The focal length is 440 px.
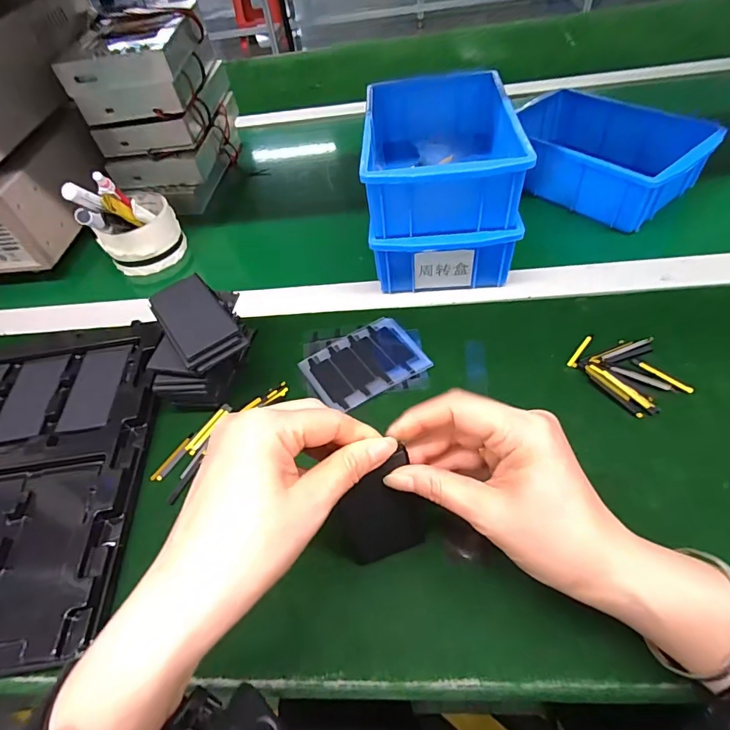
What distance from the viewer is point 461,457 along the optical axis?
0.253m

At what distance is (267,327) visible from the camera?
0.426 m

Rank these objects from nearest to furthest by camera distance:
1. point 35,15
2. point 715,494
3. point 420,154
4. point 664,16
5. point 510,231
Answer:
point 715,494
point 510,231
point 420,154
point 35,15
point 664,16

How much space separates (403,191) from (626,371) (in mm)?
229

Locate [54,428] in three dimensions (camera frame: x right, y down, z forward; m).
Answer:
(-0.258, 0.053, 0.366)

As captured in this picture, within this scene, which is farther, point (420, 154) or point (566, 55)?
point (566, 55)

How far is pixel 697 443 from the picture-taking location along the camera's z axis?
0.315 metres

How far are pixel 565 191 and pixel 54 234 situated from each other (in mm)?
592

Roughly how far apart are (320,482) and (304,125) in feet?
2.150

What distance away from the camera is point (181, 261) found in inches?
21.26

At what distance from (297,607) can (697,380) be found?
0.342 m

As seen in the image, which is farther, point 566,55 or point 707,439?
point 566,55

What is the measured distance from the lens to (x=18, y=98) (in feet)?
1.557

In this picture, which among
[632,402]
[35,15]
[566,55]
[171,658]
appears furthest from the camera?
[566,55]

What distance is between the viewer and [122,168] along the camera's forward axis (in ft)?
1.849

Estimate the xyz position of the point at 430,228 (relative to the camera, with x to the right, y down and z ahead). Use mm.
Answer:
(57, -118, 381)

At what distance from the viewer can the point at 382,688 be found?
9.53 inches

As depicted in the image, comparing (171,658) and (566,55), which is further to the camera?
(566,55)

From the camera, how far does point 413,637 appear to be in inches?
10.26

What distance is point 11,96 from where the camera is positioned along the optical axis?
0.467 metres

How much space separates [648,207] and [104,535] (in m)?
0.566

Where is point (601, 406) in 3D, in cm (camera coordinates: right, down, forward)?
(18.0, 3.1, 33.5)

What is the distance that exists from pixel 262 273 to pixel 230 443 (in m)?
0.610
